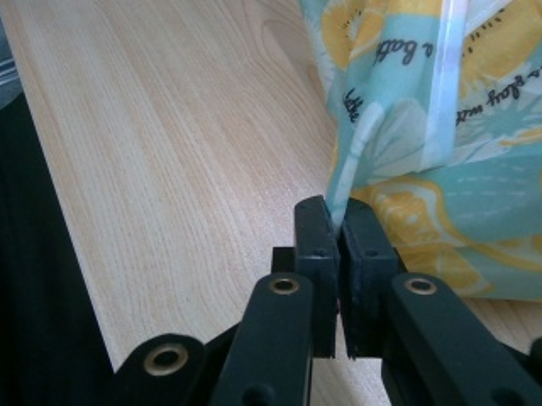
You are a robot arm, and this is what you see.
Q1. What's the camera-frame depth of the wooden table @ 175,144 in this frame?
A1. Approximately 6.7 in

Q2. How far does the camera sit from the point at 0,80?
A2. Approximately 48.4 in

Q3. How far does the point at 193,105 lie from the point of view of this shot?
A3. Approximately 7.1 in

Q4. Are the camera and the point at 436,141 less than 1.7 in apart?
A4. No

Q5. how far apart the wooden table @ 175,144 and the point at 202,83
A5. Approximately 1.5 in

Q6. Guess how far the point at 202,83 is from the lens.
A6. Approximately 7.3 in

